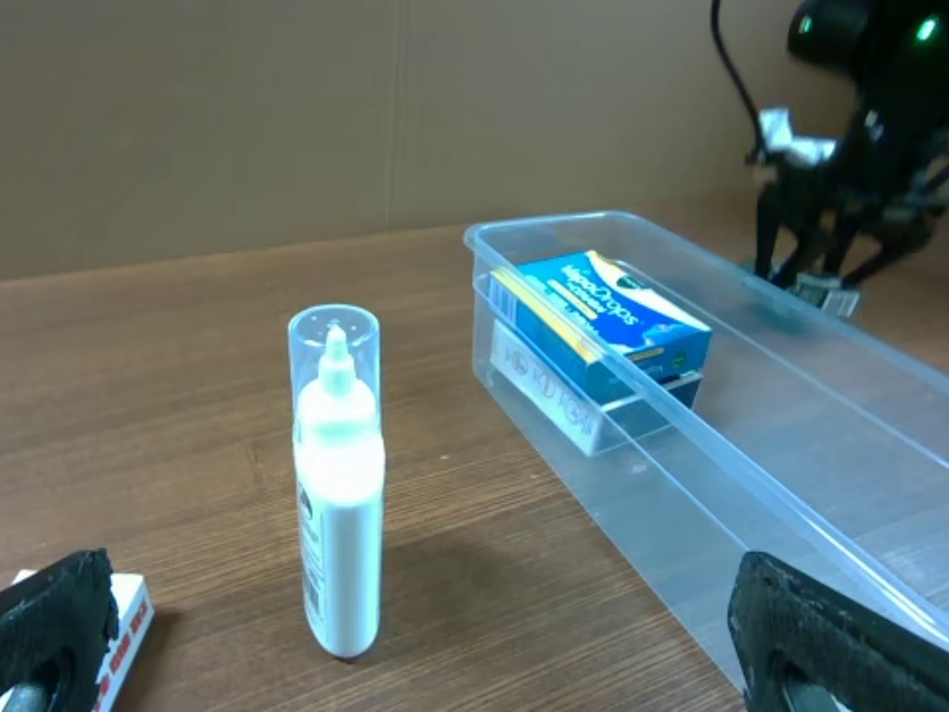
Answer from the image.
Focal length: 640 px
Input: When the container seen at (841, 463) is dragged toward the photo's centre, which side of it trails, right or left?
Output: right
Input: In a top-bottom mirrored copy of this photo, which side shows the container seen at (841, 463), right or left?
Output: right
